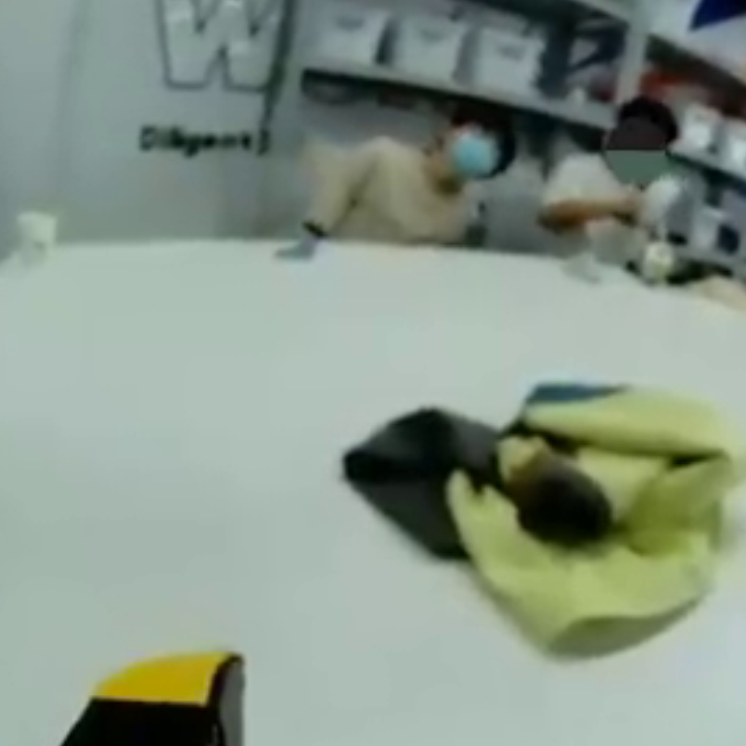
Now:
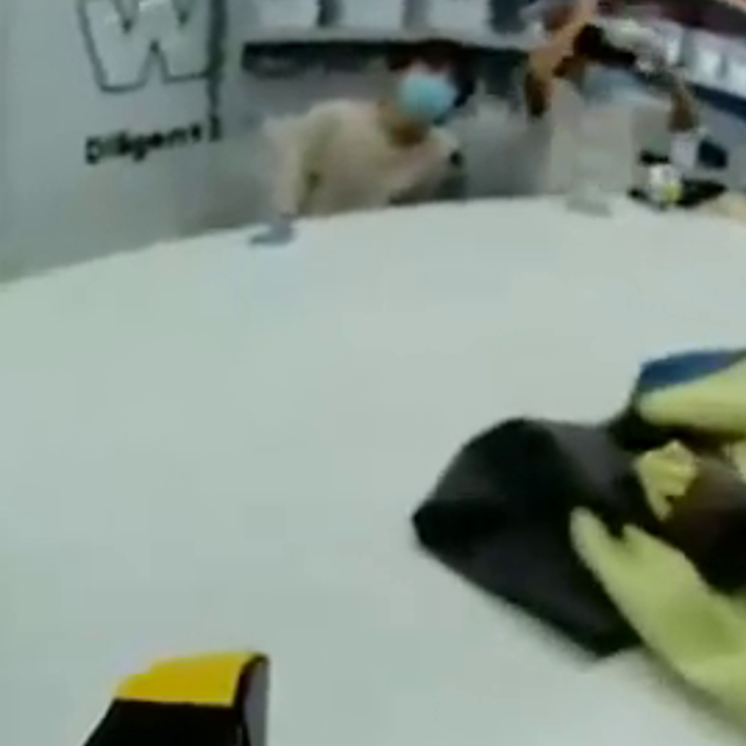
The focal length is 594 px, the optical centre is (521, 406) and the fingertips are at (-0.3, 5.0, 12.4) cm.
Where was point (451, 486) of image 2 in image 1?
[378, 447]
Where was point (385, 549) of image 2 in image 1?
[315, 483]
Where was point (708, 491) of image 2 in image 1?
[539, 467]
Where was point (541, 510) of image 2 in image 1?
[433, 469]
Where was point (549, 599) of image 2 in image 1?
[418, 520]
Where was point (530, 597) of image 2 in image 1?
[405, 516]
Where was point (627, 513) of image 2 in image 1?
[487, 477]
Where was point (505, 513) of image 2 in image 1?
[408, 467]
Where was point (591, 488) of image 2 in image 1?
[468, 458]
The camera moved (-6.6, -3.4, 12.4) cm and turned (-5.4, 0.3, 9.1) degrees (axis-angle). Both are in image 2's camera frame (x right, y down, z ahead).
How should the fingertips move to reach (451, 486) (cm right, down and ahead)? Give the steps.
In image 1: (378, 447)
Lens distortion: small
With the camera's turn undone = (378, 447) rotated by (5.4, -0.3, -9.1) degrees = (379, 413)
Parallax in y = 413 - 486 = -73 px
Pixels from centre = 413 - 406 = 7 px
Depth = (focal length · move down - pixels from centre · move ahead) / parallax = (594 · (-3.4) - 7 · 12.4) / (-73) = (-2019.6 - 86.8) / (-73) = -2106.4 / (-73) = 28.9 cm
Right of the camera = (x - centre x) · depth / focal length = (451 - 521) · 28.9 / 594 = -3.4 cm
Down from the camera = (y - centre y) · depth / focal length = (486 - 406) · 28.9 / 594 = 3.9 cm
Offset = (right, down, depth) - fingertips = (-3.4, 3.9, 28.9) - (-0.3, 5.0, 12.4) = (-3.1, -1.1, 16.5) cm
Would the fingertips close on that exact spot? no
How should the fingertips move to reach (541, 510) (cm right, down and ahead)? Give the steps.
In image 1: (433, 469)
Lens distortion: small
With the camera's turn undone = (433, 469) rotated by (5.4, -0.3, -9.1) degrees = (437, 426)
Parallax in x = 437 - 541 = -104 px
Pixels from centre = 437 - 521 = -84 px
Depth = (focal length · move right - pixels from centre · move ahead) / parallax = (594 · (-6.6) - (-84) · 12.4) / (-104) = (-3920.4 - (-1041.6)) / (-104) = -2878.8 / (-104) = 27.7 cm
Right of the camera = (x - centre x) · depth / focal length = (541 - 521) · 27.7 / 594 = 0.9 cm
Down from the camera = (y - centre y) · depth / focal length = (510 - 406) · 27.7 / 594 = 4.8 cm
Offset = (right, down, depth) - fingertips = (0.9, 4.8, 27.7) - (-0.3, 5.0, 12.4) = (1.2, -0.2, 15.3) cm
Would the fingertips close on that exact spot? no
